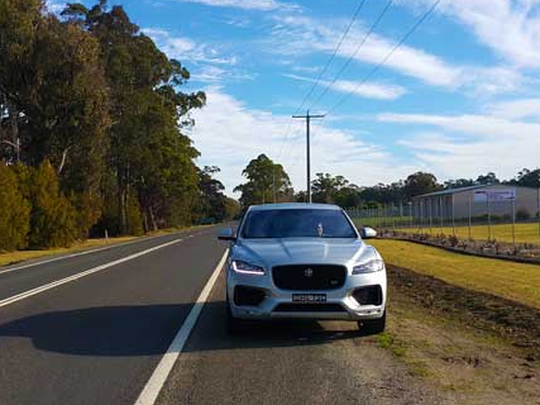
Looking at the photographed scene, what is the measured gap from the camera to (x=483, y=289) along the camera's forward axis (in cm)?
1559

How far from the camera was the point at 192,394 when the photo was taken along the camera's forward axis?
6.35 meters

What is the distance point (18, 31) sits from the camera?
1556 inches

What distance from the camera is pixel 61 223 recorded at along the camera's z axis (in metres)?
41.6

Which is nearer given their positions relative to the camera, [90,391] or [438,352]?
[90,391]

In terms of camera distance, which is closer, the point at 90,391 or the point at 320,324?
the point at 90,391

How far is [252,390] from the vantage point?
6.52 m

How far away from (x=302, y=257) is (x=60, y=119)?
36723mm

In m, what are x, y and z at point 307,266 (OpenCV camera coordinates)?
(0.44, 0.75, 8.62)

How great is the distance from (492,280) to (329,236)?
8.36 metres

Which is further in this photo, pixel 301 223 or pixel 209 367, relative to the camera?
pixel 301 223

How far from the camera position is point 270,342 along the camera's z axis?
29.4ft

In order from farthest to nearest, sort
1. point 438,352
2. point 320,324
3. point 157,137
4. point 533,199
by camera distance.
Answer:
point 533,199 → point 157,137 → point 320,324 → point 438,352

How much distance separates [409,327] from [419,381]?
3.48 meters

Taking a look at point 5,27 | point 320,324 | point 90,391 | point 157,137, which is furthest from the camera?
point 157,137

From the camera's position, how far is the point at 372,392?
650 centimetres

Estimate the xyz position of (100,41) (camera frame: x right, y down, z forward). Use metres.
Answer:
(-12.55, -11.94, 53.64)

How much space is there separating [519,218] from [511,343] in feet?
206

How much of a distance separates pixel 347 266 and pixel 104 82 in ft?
123

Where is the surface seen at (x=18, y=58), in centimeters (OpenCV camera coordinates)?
(-1406, -803, 4019)

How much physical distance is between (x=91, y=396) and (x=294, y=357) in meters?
2.54

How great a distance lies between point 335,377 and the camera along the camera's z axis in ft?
23.2

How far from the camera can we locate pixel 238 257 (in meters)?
9.15
